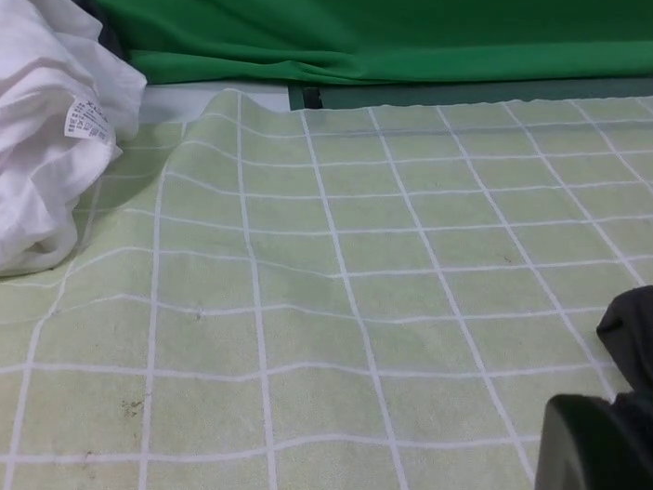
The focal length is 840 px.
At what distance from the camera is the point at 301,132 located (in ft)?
1.834

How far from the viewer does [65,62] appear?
0.448 metres

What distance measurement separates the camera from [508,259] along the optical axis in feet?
1.447

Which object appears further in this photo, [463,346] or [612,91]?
[612,91]

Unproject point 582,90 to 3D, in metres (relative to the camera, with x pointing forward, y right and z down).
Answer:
(0.626, 0.187, -0.113)

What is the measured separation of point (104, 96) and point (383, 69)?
222mm

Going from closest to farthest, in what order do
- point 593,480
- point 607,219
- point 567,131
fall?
point 593,480 → point 607,219 → point 567,131

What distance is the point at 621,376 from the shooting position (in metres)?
0.367

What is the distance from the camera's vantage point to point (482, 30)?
0.649m

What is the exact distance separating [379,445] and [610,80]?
0.421 m

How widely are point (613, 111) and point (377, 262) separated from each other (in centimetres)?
25.8

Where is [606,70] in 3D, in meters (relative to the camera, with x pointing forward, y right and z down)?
(0.648, 0.211, -0.132)

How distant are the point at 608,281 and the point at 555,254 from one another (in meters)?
0.031

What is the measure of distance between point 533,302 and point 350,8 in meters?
0.312

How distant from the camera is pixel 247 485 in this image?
1.014 ft

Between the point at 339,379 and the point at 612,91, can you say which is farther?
the point at 612,91

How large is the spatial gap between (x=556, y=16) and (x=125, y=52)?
32.8cm

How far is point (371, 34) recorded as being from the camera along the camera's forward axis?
64.4cm

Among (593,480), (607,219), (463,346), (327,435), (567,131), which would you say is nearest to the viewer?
(593,480)

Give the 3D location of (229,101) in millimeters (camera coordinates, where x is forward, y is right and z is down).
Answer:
(556, -64, -96)

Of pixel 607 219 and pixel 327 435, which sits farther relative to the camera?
pixel 607 219

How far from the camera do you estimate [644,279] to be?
430mm

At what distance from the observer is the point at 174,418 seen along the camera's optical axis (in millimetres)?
334
